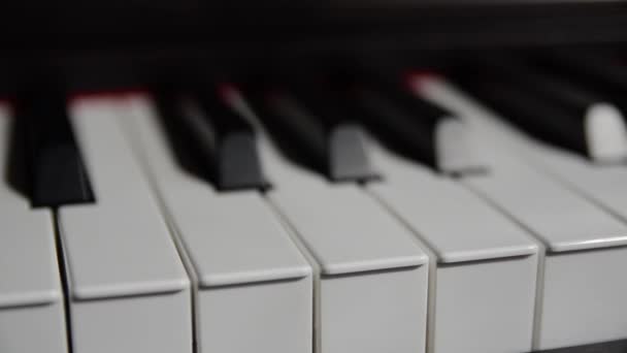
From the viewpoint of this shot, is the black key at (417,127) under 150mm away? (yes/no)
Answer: no
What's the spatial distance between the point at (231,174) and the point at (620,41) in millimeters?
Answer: 144mm
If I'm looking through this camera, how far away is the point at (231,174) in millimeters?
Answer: 348mm
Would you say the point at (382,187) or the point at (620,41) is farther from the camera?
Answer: the point at (620,41)
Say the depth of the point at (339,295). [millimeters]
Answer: 308mm
